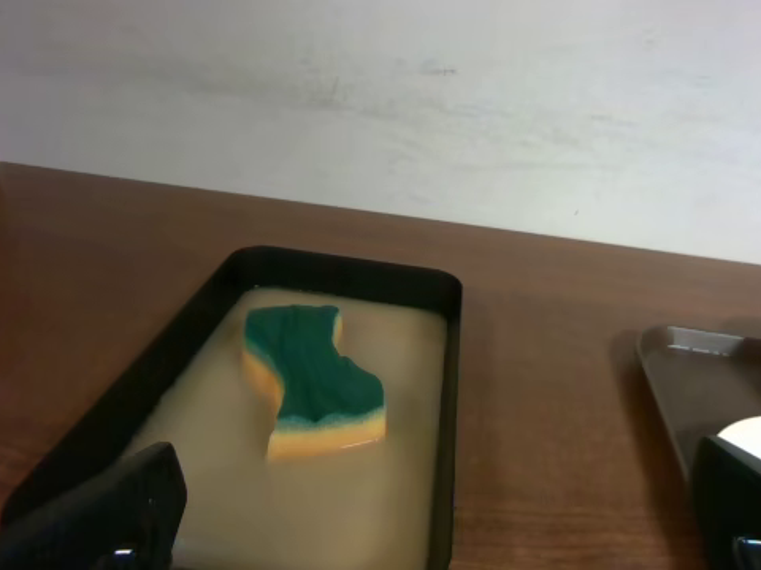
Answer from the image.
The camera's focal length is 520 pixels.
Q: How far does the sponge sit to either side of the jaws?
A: Roughly 66 millimetres left.
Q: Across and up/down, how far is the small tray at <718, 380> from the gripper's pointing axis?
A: Move 224 millimetres right and 176 millimetres down.
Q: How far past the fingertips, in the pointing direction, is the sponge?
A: About 167 millimetres.
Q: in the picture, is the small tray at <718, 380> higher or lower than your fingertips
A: The small tray at <718, 380> is higher in the picture.
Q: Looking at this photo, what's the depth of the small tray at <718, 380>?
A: It's 410 millimetres away.
